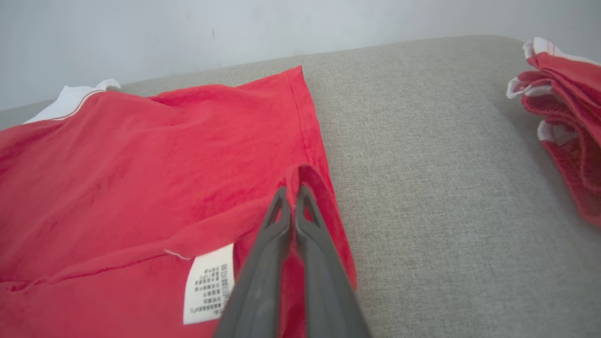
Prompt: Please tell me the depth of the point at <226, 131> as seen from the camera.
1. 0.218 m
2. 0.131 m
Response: 1

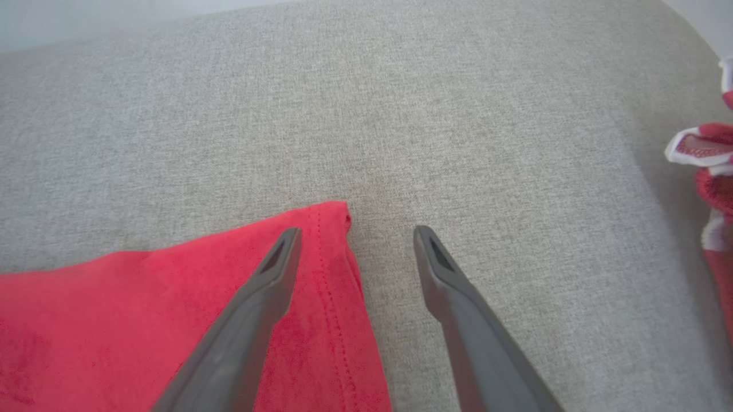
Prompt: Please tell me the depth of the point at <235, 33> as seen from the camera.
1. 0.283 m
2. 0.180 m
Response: 2

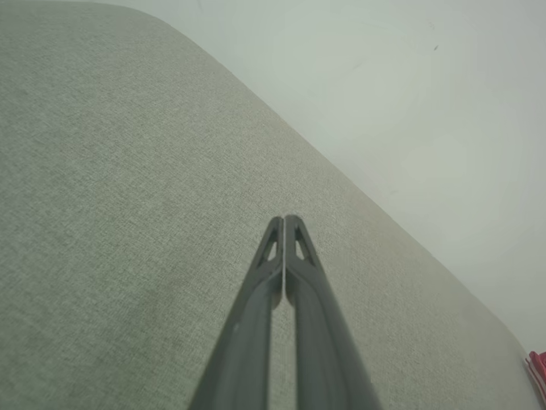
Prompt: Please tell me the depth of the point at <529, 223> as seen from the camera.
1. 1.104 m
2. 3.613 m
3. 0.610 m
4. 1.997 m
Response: 3

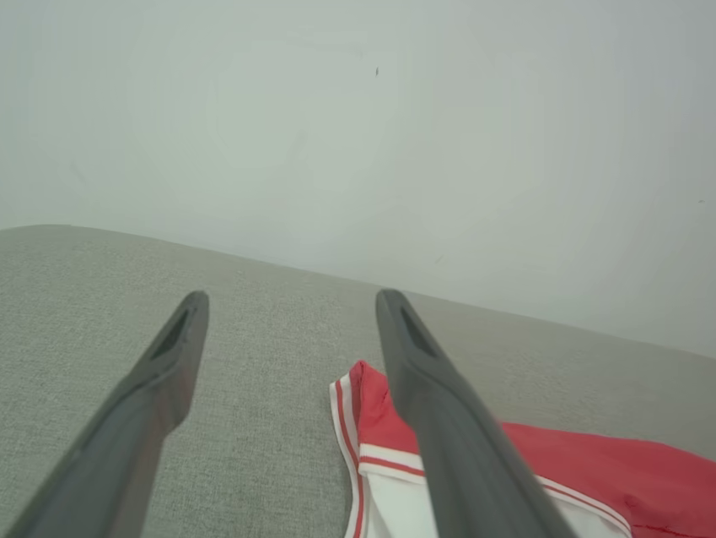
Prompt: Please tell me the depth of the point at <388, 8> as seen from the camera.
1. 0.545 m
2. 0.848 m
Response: 1

